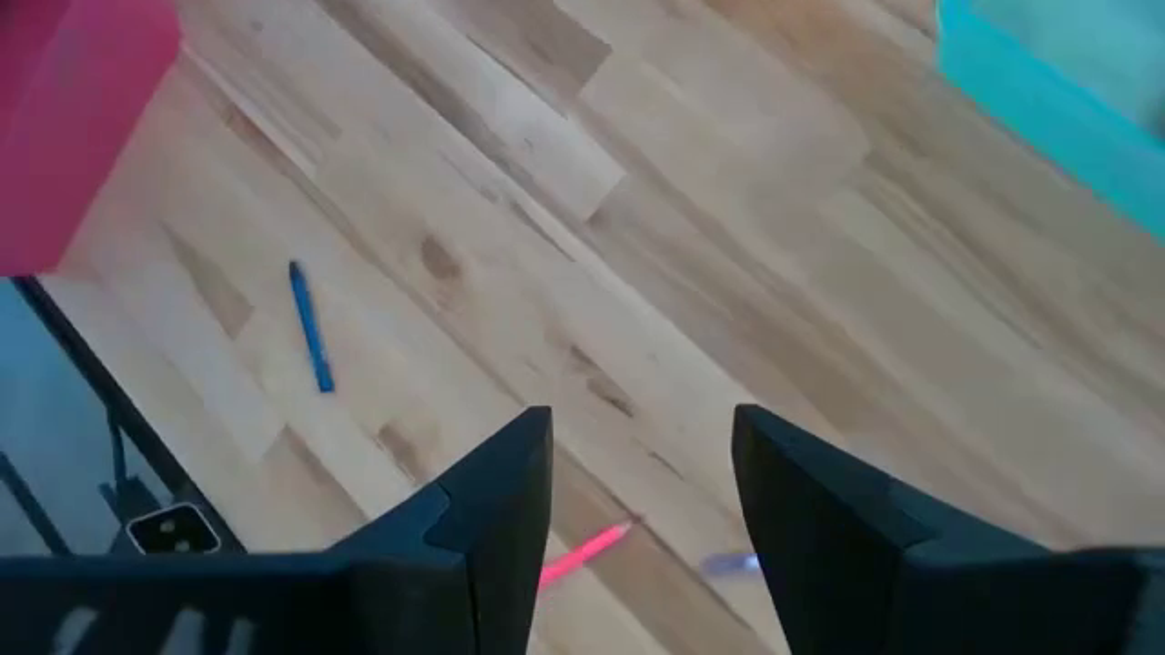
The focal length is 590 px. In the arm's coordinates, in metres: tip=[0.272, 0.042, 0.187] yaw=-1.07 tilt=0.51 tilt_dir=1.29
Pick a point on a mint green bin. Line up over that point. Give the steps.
Mint green bin: at (1098, 62)
Spot straight below the gripper: (763, 362)
Gap right in the image ≈ 0.136 m
Gap up in the image ≈ 0.130 m
Image right, in the arm's axes = (cos(yaw), sin(yaw)) = (cos(-1.07), sin(-1.07)) = (0.480, -0.877)
Image up, in the arm's axes = (-sin(yaw), cos(yaw)) = (0.877, 0.480)
Move = gap right · image right + gap up · image up = 0.136 · (0.480, -0.877) + 0.130 · (0.877, 0.480) = (0.179, -0.057) m
Goal = tip + move = (0.272, 0.042) + (0.179, -0.057) = (0.451, -0.015) m
Distance to move = √(0.179² + (-0.057)²) = 0.188 m
Lined up before moving (within 0.02 m)? 0.188 ≥ 0.02, so no
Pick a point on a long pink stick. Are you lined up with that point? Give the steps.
Long pink stick: at (605, 539)
Spot straight below the gripper: (763, 362)
Gap right in the image ≈ -0.083 m
Gap up in the image ≈ -0.097 m
Image right, in the arm's axes = (cos(yaw), sin(yaw)) = (cos(-1.07), sin(-1.07)) = (0.480, -0.877)
Image up, in the arm's axes = (-sin(yaw), cos(yaw)) = (0.877, 0.480)
Move = gap right · image right + gap up · image up = -0.083 · (0.480, -0.877) + (-0.097) · (0.877, 0.480) = (-0.125, 0.026) m
Goal = tip + move = (0.272, 0.042) + (-0.125, 0.026) = (0.147, 0.068) m
Distance to move = √((-0.125)² + 0.026²) = 0.128 m
Lined up (within 0.02 m)? 0.128 ≥ 0.02, so no
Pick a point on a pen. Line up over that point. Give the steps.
Pen: at (301, 292)
Spot straight below the gripper: (763, 362)
Gap right in the image ≈ -0.288 m
Gap up in the image ≈ 0.040 m
Image right, in the arm's axes = (cos(yaw), sin(yaw)) = (cos(-1.07), sin(-1.07)) = (0.480, -0.877)
Image up, in the arm's axes = (-sin(yaw), cos(yaw)) = (0.877, 0.480)
Move = gap right · image right + gap up · image up = -0.288 · (0.480, -0.877) + 0.040 · (0.877, 0.480) = (-0.103, 0.272) m
Goal = tip + move = (0.272, 0.042) + (-0.103, 0.272) = (0.169, 0.314) m
Distance to move = √((-0.103)² + 0.272²) = 0.291 m
Lined up before moving (within 0.02 m)? 0.291 ≥ 0.02, so no
